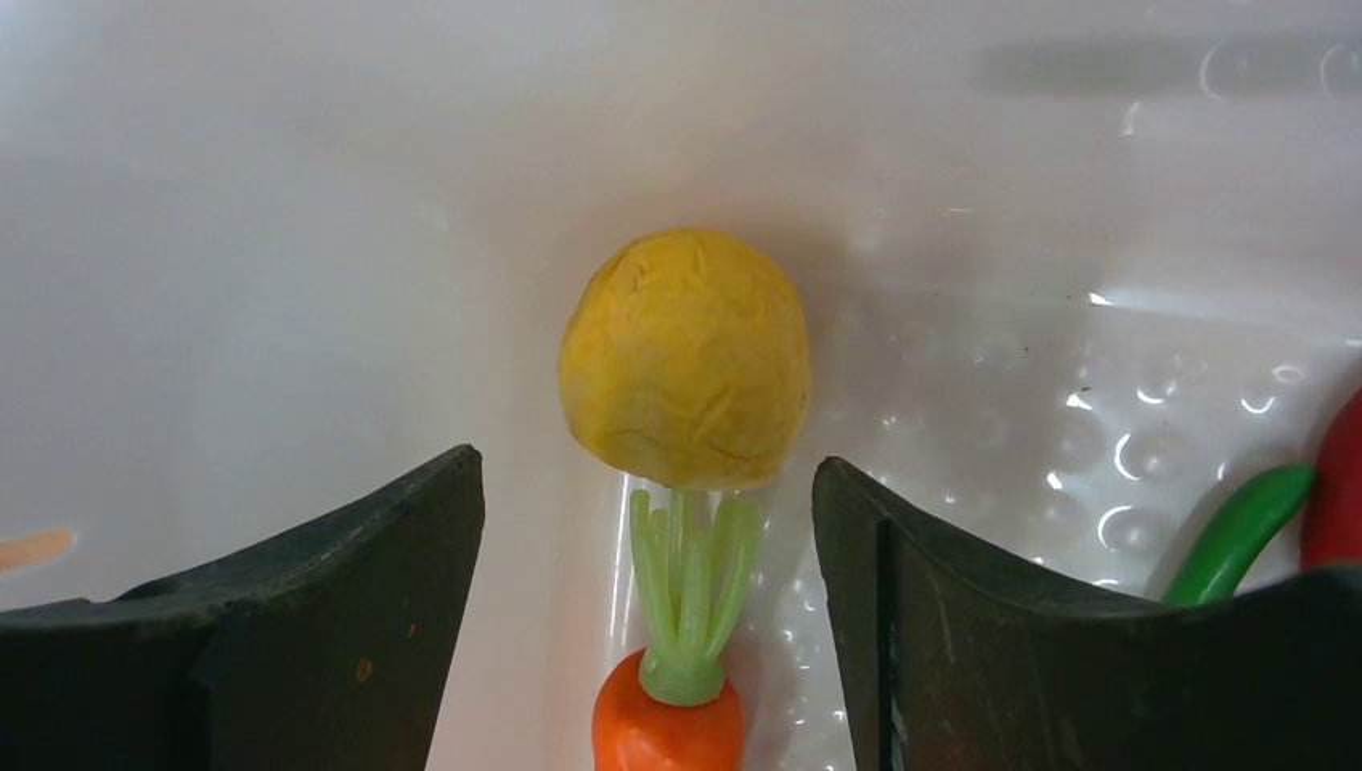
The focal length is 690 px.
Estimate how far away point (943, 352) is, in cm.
16.6
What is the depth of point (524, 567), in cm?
23.1
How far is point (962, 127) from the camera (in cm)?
15.7
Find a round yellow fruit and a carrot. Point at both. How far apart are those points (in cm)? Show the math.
Round yellow fruit: pixel (685, 358), depth ~ 13.5 cm
Carrot: pixel (667, 725), depth ~ 17.5 cm
Offset across the image ~ 9.2 cm
Depth offset = 17.5 - 13.5 = 4.0 cm
Distance = sqrt(offset across the image**2 + depth offset**2) = sqrt(9.2**2 + 4.0**2) = 10.0 cm
